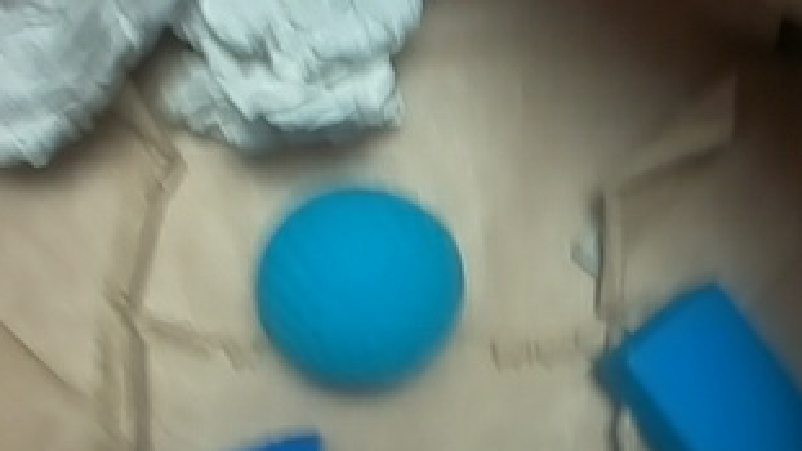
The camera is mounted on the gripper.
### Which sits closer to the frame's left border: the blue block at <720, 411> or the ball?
the ball

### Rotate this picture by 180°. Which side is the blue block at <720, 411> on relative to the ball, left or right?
left

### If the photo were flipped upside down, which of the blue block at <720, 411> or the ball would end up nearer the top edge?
the blue block

